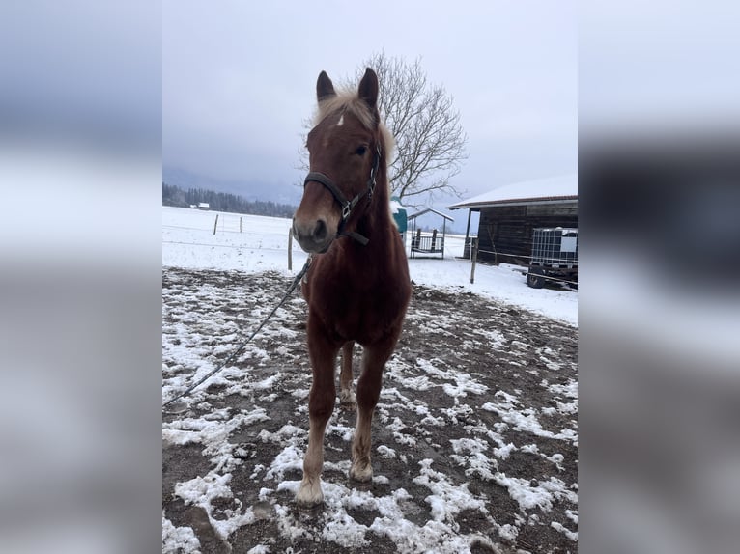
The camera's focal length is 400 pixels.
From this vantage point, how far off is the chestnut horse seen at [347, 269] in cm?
about 154 cm
